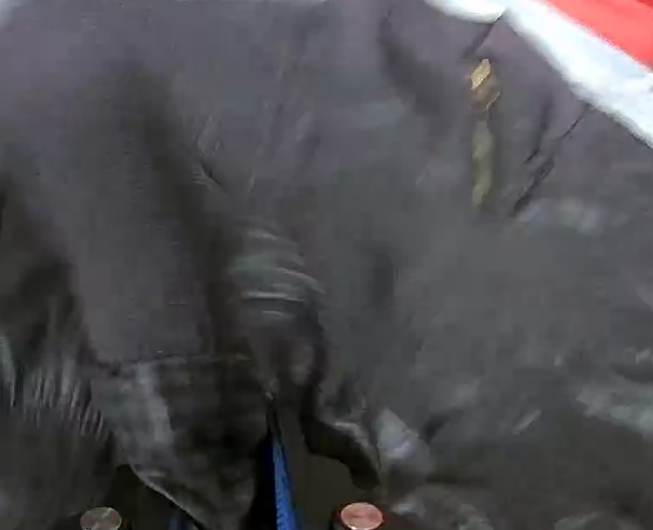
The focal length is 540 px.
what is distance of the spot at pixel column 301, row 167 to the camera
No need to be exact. 19 centimetres
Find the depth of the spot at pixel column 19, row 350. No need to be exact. 13 centimetres
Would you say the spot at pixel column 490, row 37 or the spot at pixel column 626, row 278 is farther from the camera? the spot at pixel column 490, row 37
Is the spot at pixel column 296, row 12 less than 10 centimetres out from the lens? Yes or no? no
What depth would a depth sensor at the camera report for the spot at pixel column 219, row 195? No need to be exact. 17 centimetres
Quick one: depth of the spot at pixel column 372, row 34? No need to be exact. 24 centimetres
